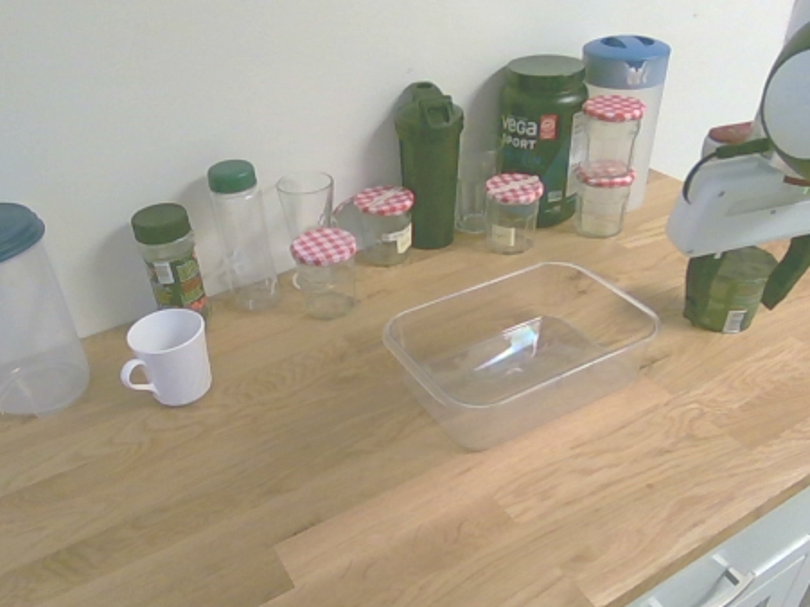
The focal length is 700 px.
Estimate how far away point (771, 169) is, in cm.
56.8
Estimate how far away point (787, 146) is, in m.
0.443
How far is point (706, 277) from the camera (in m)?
0.645
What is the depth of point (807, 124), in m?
0.423
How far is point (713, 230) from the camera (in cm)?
59.6
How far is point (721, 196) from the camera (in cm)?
57.1
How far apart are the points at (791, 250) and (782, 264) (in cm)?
1.9
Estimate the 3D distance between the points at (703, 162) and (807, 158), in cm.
13.5
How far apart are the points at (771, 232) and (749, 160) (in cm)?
7.8
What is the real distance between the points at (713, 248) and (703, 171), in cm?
7.8
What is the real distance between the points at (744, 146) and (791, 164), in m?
0.124
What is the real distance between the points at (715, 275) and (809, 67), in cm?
25.6
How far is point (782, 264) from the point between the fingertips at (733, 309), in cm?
6.0
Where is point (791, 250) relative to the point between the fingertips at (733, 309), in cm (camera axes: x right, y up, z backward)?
3.6, 5.4, 3.6
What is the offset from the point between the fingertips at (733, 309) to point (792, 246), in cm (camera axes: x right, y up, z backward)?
3.6, 5.7, 3.9
